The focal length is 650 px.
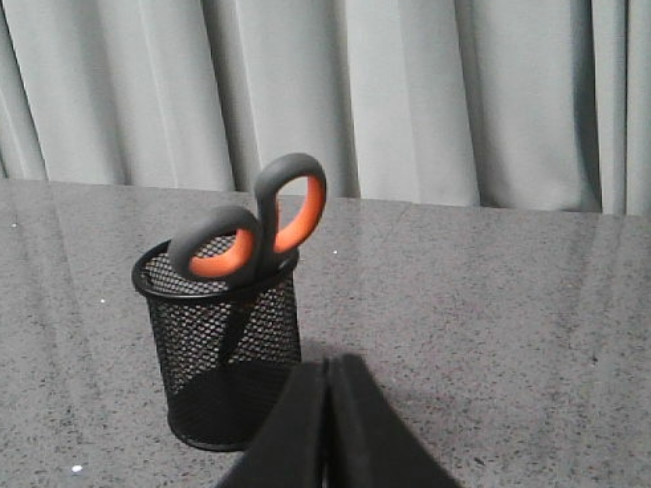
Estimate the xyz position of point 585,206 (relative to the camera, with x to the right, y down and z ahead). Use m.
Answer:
(0.259, -0.038, 0.648)

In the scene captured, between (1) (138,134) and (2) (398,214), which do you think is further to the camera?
(1) (138,134)

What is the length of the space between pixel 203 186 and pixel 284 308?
45.1 cm

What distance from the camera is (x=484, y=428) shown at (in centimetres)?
35.4

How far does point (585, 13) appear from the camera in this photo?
22.65 inches

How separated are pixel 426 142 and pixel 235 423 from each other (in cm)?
38.1

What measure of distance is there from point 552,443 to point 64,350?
327 millimetres

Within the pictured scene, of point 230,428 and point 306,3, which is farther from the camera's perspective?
point 306,3

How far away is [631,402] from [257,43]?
0.48 metres

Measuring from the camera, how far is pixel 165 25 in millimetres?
687

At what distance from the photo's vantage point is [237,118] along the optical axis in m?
0.74

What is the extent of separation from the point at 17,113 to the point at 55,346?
1.526ft

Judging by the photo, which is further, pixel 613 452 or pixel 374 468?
pixel 613 452

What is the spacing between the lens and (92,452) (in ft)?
1.19

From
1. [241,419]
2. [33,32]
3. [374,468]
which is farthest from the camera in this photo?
[33,32]

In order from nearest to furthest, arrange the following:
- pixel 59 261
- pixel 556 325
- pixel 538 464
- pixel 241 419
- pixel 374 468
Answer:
pixel 374 468
pixel 538 464
pixel 241 419
pixel 556 325
pixel 59 261

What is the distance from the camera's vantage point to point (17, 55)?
0.78 metres

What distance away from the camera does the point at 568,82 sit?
23.64 inches

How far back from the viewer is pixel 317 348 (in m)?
0.44

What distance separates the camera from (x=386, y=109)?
25.48 inches

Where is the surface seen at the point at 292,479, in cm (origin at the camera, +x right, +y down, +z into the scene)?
(-0.4, 2.7, 7.6)

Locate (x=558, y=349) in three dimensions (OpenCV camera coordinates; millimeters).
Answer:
(149, 67, 416)

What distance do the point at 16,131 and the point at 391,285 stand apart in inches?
22.46
